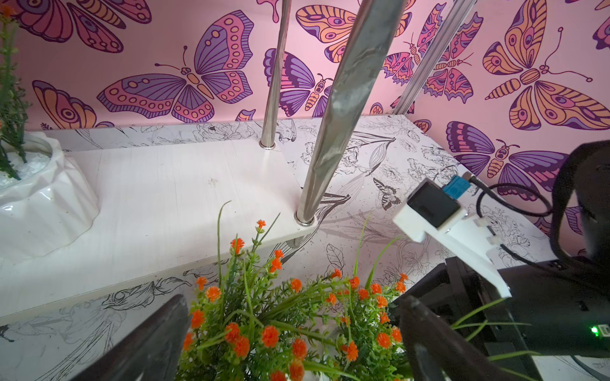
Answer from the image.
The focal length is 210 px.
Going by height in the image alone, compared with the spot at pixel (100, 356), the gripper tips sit higher.
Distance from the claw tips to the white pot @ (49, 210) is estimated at 9 inches.
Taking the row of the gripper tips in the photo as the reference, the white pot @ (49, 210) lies above it.
